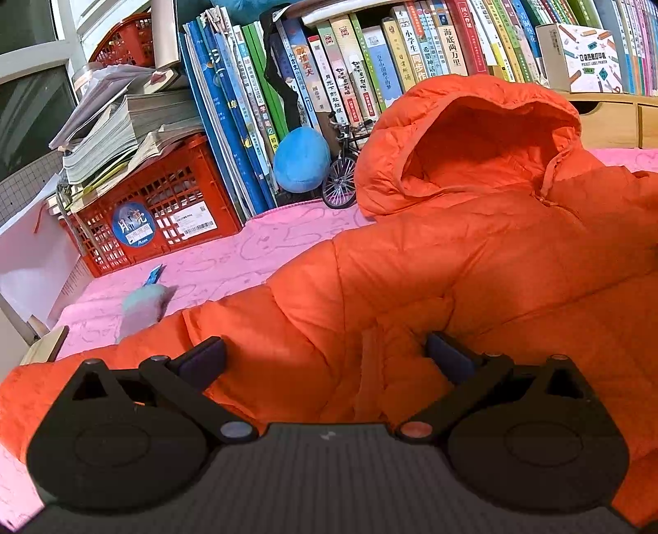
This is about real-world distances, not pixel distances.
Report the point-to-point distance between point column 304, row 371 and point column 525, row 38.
47.9cm
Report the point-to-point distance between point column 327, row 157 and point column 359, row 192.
8.9cm
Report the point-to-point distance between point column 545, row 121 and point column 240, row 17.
36.4cm
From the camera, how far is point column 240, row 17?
27.9cm
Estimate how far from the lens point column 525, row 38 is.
26.7cm
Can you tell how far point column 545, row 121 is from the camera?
20.2cm
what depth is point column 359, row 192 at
26.8cm
